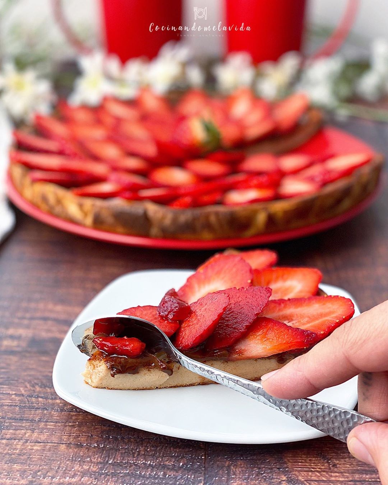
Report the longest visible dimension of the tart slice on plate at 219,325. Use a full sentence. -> Tip to tip, the tart slice on plate at 219,325 measures about 0.133m.
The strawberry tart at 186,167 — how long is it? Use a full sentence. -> Measured along its longest side, the strawberry tart at 186,167 is about 0.256m.
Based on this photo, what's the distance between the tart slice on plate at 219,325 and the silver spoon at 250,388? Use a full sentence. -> The silver spoon at 250,388 lies at a distance from the tart slice on plate at 219,325 of about 0.046m.
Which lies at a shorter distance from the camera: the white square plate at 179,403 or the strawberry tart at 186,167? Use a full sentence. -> From the camera's viewpoint, the closer of the white square plate at 179,403 and the strawberry tart at 186,167 is the white square plate.
